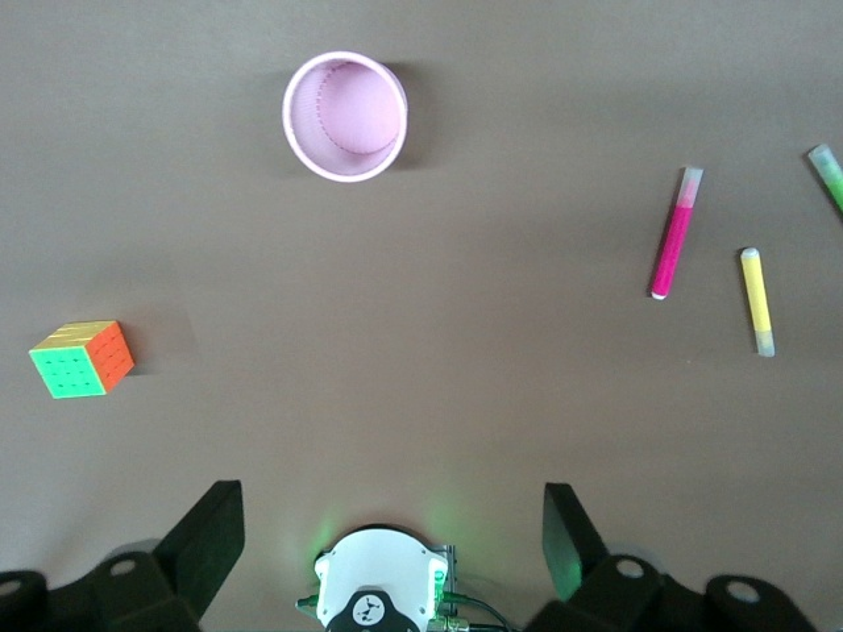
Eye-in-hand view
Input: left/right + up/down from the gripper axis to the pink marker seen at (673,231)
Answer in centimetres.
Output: To line the gripper up with the pink marker seen at (673,231) in its own frame, it should move 25.1 centimetres right and 12.1 centimetres up.
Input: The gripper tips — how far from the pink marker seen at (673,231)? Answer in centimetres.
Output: Around 44.0 centimetres to the pink marker seen at (673,231).
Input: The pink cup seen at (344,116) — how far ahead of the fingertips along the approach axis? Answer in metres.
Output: 0.307 metres in the pointing direction.
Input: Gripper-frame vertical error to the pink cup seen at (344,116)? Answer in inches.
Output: The TCP, moving up or down in the tool frame to center on the pink cup seen at (344,116), needs to go 8.6 inches up.
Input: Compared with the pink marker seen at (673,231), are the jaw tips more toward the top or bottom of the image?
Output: The jaw tips are nearer the bottom of the image than the pink marker seen at (673,231).
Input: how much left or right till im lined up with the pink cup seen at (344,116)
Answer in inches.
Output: Estimate: 2.4 inches left.
